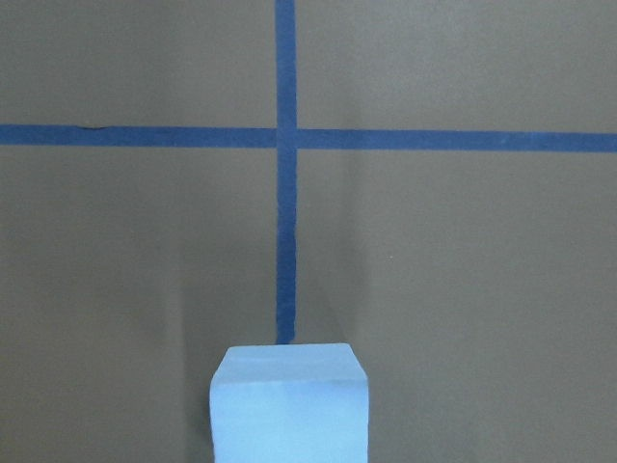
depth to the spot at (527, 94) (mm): 234
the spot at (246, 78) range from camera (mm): 229
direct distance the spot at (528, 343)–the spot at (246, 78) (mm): 191
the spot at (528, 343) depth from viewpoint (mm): 236
